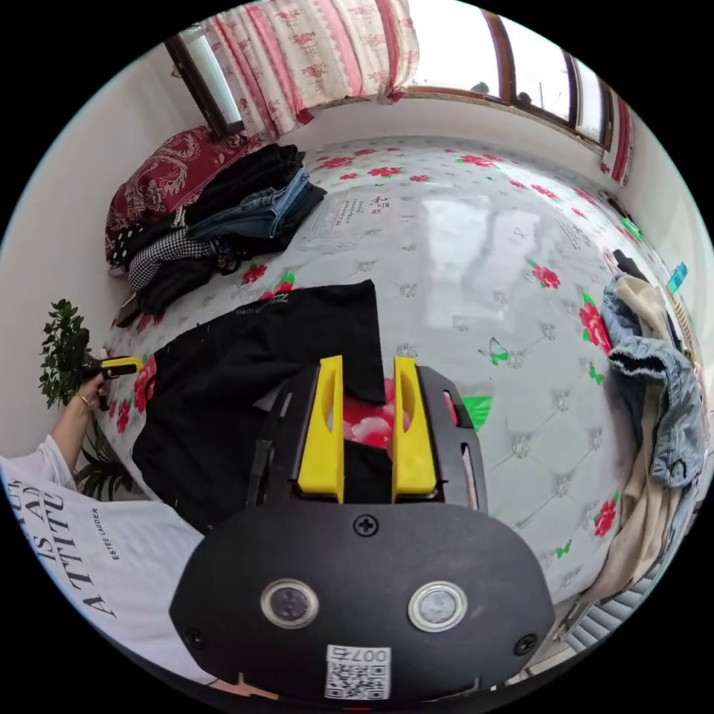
camera proximity the spot at pixel (533, 346) vs the spot at pixel (173, 331)	spot at pixel (533, 346)
